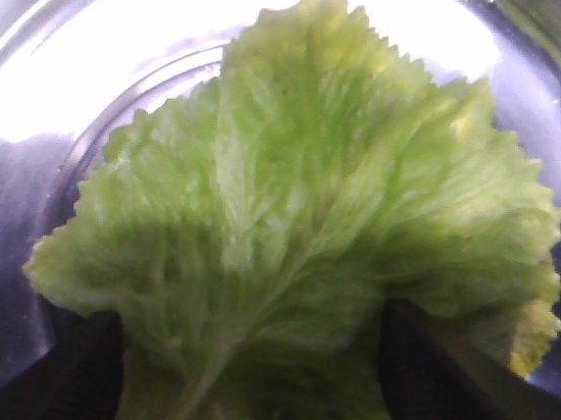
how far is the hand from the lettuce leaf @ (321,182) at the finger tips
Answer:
The gap from the gripper tips to the lettuce leaf @ (321,182) is around 41 millimetres.
